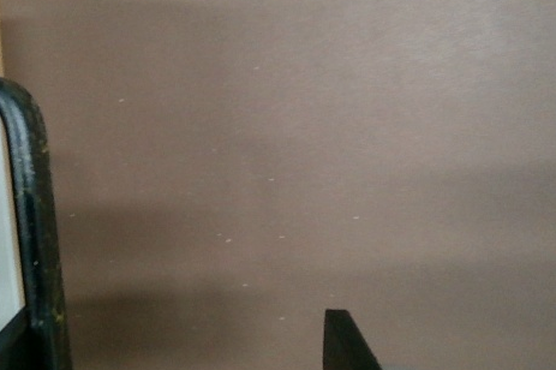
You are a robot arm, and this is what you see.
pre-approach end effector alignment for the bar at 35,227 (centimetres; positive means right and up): [-3.8, 4.7]
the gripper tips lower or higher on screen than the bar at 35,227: lower
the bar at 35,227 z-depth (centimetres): 12.4
